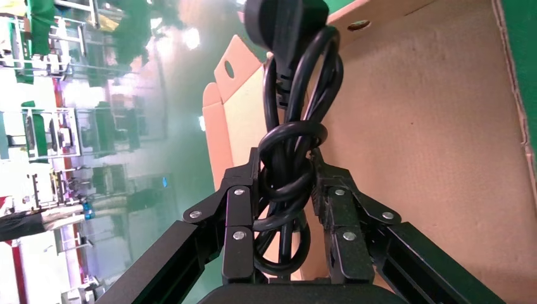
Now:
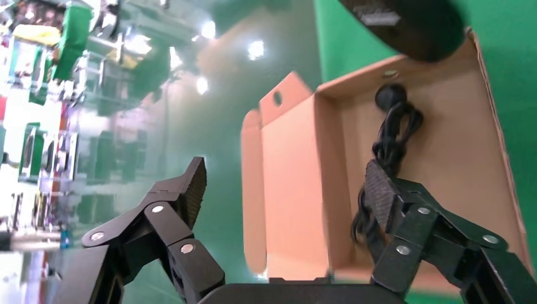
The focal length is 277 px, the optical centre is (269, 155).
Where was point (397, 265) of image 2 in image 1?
on the gripper
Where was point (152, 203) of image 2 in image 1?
on the gripper
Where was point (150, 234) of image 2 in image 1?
on the gripper
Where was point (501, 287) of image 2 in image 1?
on the gripper
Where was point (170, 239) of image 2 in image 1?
on the gripper
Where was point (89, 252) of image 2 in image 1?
on the gripper
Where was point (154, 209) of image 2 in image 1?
on the gripper
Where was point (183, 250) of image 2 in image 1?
on the gripper
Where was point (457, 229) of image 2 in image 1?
on the gripper
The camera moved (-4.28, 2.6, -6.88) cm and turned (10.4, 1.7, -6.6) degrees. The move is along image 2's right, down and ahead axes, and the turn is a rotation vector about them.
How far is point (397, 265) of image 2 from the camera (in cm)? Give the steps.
Same point in image 1: it moves with the camera, so can't triangulate
Depth by eye ≈ 8.3 cm
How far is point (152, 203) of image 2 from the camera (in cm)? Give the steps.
Same point in image 1: it moves with the camera, so can't triangulate
Depth by eye ≈ 11.5 cm
